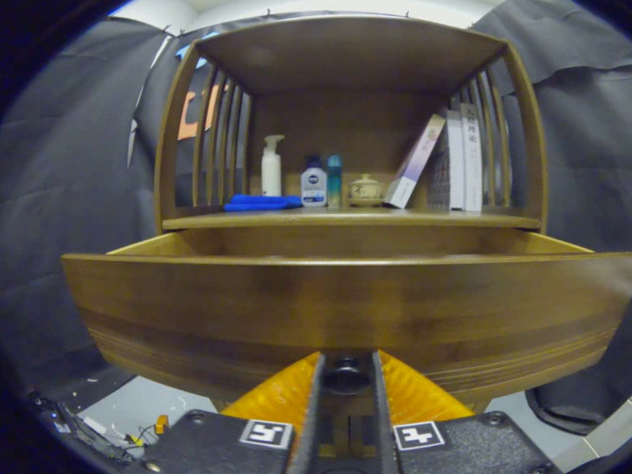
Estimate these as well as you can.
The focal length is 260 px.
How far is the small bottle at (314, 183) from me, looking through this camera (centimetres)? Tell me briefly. 60.8 cm.
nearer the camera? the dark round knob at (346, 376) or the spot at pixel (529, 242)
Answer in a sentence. It's the dark round knob at (346, 376).
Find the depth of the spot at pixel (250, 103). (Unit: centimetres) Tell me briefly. 60.0 cm from the camera.
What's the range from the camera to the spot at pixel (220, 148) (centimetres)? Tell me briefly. Roughly 50.2 cm.
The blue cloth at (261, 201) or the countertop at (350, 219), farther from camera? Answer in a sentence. The blue cloth, it's more distant.
